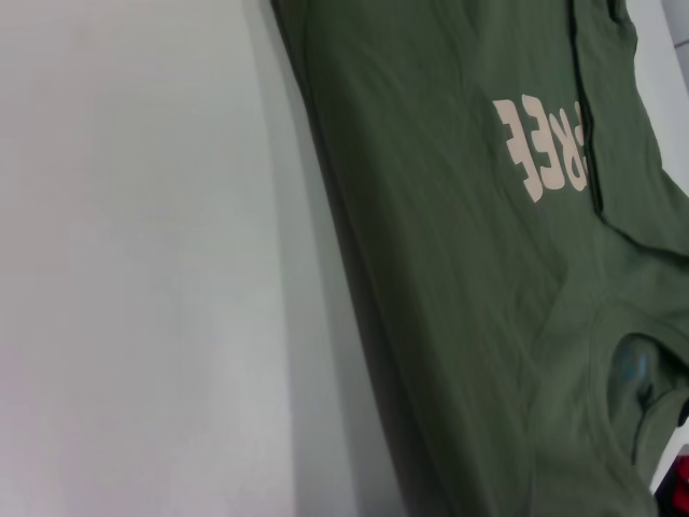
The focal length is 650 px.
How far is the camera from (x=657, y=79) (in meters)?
0.684

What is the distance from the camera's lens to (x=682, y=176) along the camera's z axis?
0.674m

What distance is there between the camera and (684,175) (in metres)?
0.687

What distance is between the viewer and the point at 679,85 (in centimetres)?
79.7
